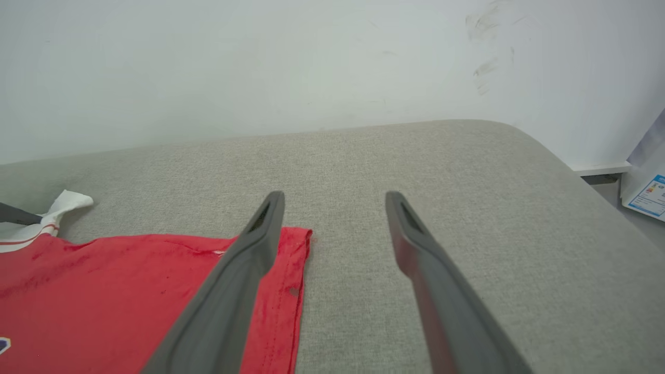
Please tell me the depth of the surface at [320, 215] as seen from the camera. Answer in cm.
25.4
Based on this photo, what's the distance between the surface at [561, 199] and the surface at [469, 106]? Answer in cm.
37.5
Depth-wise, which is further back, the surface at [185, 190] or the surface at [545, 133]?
surface at [545, 133]
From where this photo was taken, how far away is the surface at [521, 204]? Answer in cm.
25.8
